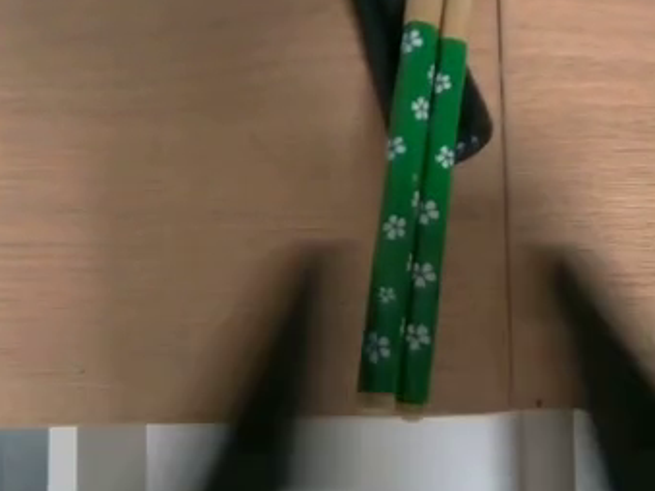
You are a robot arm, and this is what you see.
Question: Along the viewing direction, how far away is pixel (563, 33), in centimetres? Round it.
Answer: 15 centimetres.

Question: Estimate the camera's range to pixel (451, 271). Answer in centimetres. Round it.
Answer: 15 centimetres.

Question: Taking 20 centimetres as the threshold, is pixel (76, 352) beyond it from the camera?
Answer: No.

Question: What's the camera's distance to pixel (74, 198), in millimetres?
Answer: 153 millimetres.

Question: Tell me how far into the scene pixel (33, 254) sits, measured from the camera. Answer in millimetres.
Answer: 152 millimetres.

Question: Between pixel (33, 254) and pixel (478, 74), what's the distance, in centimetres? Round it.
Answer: 11 centimetres.

